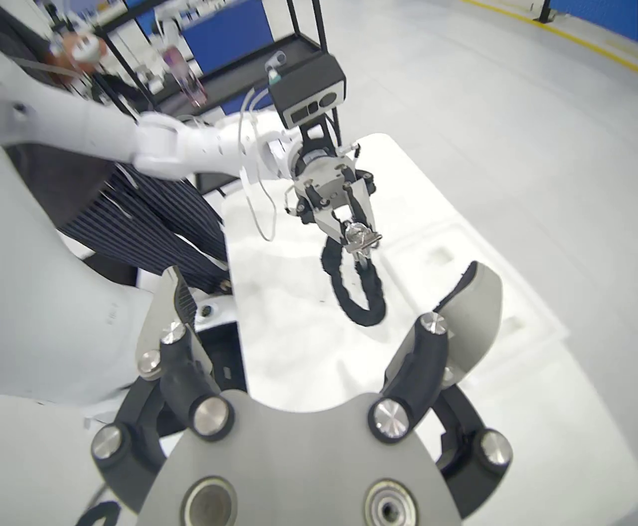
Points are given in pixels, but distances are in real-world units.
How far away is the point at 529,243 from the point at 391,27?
2.87 meters

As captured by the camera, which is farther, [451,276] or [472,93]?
[472,93]

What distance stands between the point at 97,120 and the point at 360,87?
2.19m

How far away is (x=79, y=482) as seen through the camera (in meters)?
1.08

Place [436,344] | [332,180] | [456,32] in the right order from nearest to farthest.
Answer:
[436,344] → [332,180] → [456,32]

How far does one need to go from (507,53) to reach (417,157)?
1499mm

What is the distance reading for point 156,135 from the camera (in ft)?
1.32

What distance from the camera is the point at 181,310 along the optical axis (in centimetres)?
9.7

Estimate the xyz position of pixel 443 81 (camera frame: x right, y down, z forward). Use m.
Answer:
(1.060, -1.373, 1.759)

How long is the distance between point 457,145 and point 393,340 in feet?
4.88

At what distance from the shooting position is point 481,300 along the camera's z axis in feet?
0.25

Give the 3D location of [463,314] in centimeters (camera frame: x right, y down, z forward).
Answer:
(5.1, 1.9, 7.6)

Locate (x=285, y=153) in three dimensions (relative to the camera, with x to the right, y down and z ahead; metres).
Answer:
(-0.035, -0.151, 0.349)

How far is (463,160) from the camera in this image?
1.36m

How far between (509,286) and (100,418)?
80.7cm

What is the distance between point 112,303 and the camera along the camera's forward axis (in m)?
0.38

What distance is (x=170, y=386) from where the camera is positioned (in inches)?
2.50

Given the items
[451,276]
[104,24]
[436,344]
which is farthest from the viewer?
[104,24]

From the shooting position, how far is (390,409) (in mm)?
56

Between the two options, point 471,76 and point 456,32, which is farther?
point 456,32

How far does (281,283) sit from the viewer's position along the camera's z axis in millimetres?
601

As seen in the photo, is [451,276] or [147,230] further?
[147,230]

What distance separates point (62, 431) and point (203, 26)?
278.4cm
